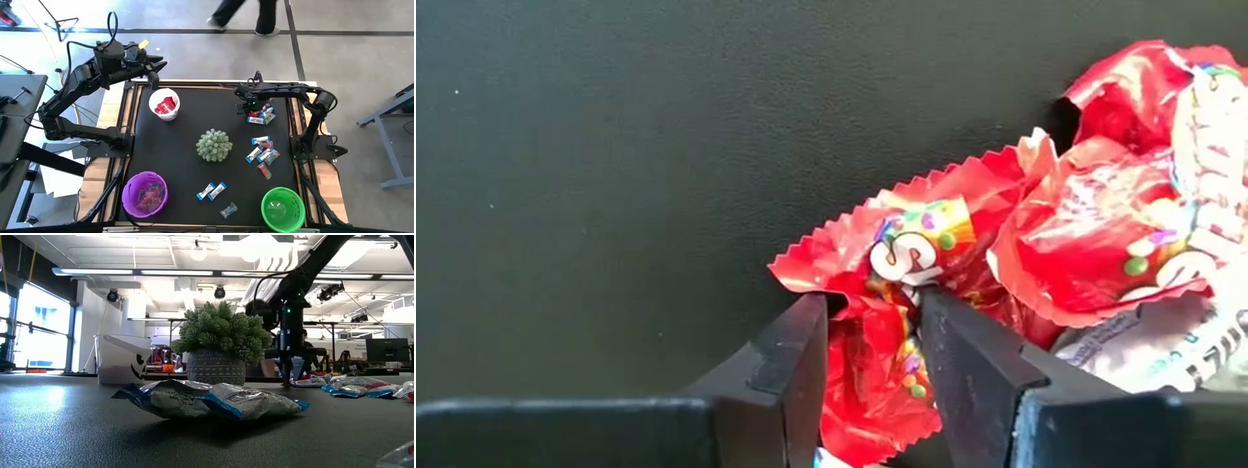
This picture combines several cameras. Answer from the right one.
Where's the red-wrapped candy near (871, 341) relative to you, gripper frame, all three ways?
Left 3 millimeters; down 2 millimeters; back 12 millimeters.
